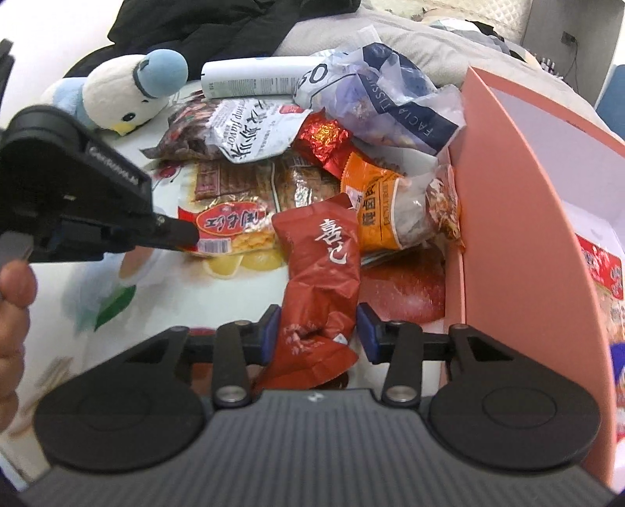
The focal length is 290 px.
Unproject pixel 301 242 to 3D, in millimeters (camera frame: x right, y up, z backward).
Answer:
(-8, 0, -159)

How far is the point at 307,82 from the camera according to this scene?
31.3cm

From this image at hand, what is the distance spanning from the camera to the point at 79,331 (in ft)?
0.49

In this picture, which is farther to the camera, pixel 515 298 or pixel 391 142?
pixel 391 142

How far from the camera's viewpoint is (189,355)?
7.9cm

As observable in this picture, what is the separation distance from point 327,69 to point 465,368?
1.092 feet

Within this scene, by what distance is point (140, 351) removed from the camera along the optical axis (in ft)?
0.23

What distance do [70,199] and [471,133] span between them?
0.26 m

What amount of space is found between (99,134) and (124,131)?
0.240 feet

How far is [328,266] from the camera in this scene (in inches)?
5.84

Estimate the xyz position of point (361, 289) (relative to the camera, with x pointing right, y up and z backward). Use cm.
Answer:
(3.1, -3.2, -19.4)

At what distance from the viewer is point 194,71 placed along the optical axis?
41.7cm

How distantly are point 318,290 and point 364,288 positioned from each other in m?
0.06

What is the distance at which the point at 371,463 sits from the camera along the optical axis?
0.04 m

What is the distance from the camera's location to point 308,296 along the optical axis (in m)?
0.14

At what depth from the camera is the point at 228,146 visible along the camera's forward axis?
0.803 ft

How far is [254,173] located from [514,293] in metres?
0.23

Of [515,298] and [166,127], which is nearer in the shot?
[515,298]

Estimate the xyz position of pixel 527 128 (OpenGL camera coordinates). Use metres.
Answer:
(0.234, 0.126, -0.240)

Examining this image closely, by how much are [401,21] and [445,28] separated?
454 mm

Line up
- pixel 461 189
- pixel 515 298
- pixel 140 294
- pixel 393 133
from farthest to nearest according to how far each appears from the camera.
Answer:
pixel 393 133, pixel 461 189, pixel 140 294, pixel 515 298

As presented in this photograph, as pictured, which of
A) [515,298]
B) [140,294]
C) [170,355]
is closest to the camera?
[170,355]

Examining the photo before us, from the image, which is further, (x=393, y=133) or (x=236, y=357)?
(x=393, y=133)
